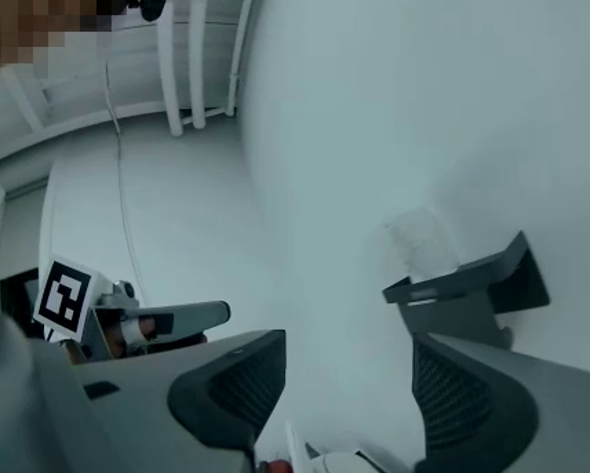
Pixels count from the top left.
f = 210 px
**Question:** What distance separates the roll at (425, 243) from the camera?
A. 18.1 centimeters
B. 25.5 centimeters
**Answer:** B. 25.5 centimeters

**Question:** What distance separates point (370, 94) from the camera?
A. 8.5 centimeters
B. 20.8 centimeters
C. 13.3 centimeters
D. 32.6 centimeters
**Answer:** D. 32.6 centimeters

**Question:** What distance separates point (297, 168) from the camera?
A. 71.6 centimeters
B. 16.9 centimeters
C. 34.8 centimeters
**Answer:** A. 71.6 centimeters

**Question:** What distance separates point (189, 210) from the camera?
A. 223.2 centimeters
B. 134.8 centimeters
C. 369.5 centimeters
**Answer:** B. 134.8 centimeters

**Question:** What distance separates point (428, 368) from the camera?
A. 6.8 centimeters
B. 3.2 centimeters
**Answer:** A. 6.8 centimeters

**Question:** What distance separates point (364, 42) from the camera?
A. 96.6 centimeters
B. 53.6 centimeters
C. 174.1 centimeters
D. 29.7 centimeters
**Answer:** D. 29.7 centimeters

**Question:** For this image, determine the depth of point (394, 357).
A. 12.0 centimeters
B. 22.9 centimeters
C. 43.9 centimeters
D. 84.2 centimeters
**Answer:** C. 43.9 centimeters

